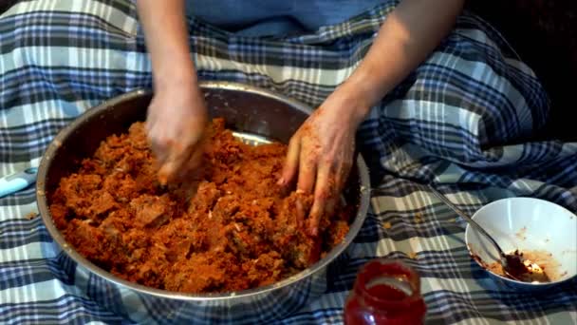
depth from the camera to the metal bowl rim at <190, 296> 110.4 centimetres
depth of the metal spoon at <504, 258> 124.9 centimetres
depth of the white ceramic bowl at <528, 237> 128.4 centimetres
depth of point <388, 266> 110.1 centimetres
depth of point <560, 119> 149.2 centimetres
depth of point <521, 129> 136.9 centimetres
